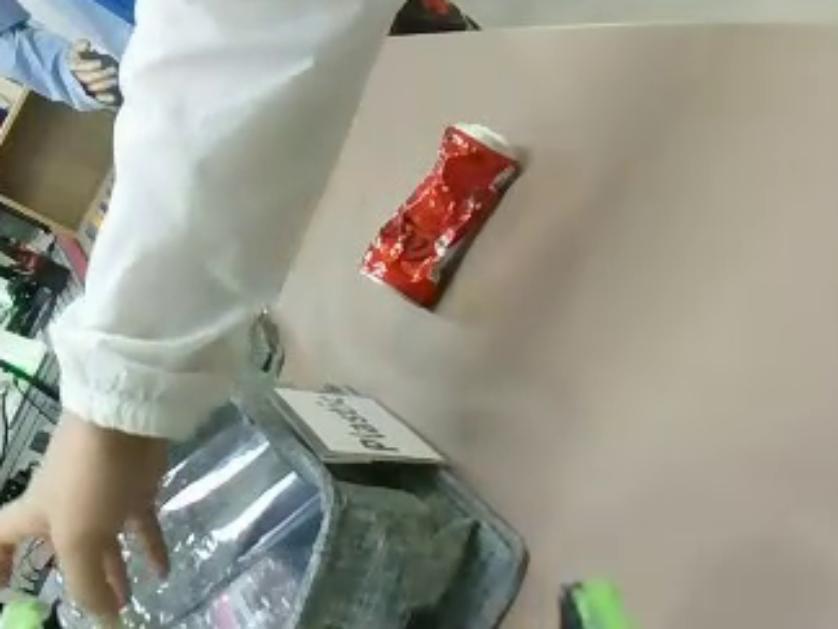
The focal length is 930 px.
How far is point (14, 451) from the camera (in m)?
2.480
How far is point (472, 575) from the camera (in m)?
0.456
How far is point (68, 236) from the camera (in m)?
2.572
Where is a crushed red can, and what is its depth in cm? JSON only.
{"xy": [415, 252], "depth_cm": 60.5}
